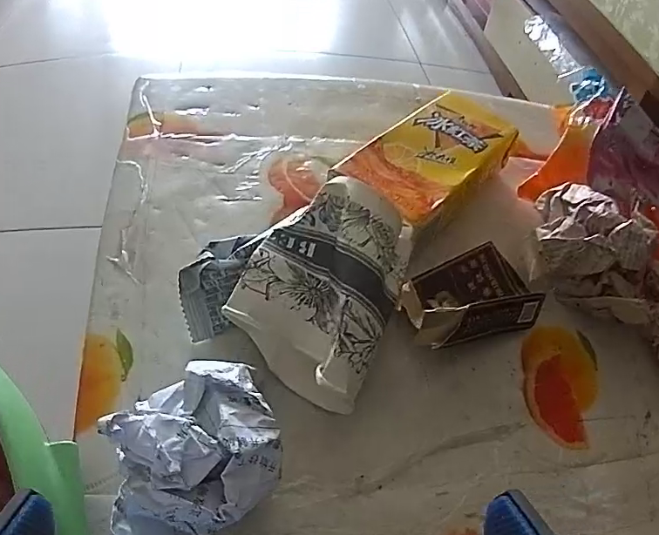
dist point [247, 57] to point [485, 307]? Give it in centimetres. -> The distance is about 113.7 centimetres.
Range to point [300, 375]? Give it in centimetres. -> 22.0 centimetres or so.
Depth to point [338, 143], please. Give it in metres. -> Approximately 0.346 metres.
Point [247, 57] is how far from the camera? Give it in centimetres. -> The camera is 121.4 centimetres from point [247, 57].
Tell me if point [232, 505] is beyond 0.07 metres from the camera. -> yep
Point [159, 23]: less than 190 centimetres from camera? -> yep
